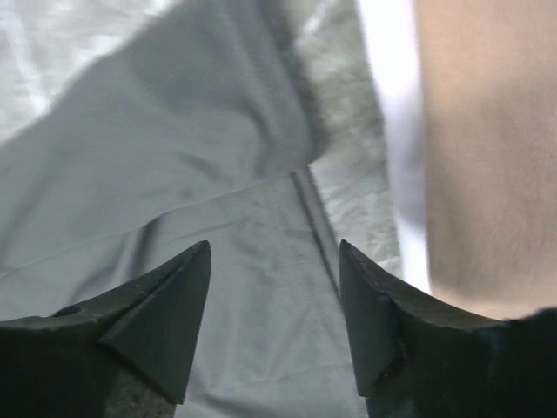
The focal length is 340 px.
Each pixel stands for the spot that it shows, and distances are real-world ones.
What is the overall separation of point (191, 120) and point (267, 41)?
61 mm

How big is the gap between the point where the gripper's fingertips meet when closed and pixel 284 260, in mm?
75

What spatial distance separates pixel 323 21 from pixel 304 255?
0.432ft

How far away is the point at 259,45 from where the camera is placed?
171mm

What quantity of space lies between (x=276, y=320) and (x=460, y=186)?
168 mm

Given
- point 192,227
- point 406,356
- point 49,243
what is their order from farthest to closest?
point 49,243
point 192,227
point 406,356

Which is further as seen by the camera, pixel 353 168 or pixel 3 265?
pixel 3 265

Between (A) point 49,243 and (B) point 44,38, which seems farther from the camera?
(A) point 49,243

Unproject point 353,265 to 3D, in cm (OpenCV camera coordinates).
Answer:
(2.2, 1.9, 11.2)

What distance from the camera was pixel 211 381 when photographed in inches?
11.38

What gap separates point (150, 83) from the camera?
190 millimetres

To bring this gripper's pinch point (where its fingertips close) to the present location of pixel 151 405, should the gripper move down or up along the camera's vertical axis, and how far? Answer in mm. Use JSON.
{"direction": "down", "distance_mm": 31}

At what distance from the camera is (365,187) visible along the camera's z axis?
0.191 meters

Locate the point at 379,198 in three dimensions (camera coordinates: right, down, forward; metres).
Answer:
(0.053, -0.005, 0.192)

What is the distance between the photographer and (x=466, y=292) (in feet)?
0.446

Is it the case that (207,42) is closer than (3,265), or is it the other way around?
(207,42)

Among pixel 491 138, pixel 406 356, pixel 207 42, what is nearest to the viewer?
pixel 406 356

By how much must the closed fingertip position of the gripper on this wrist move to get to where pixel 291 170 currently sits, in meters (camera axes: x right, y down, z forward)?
(0.008, -0.040, 0.046)

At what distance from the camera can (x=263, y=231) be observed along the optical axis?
216 mm

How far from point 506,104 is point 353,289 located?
0.074 m

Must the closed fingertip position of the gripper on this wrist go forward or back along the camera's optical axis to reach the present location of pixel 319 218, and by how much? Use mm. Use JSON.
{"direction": "forward", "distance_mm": 55}

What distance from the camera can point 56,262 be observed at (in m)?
0.265

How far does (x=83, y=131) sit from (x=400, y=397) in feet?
0.731

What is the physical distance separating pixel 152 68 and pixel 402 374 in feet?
0.617

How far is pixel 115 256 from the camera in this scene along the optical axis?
0.249 m

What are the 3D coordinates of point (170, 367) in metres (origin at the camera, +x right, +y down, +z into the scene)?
(-0.033, 0.045, 0.096)

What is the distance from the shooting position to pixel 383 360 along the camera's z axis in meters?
0.077
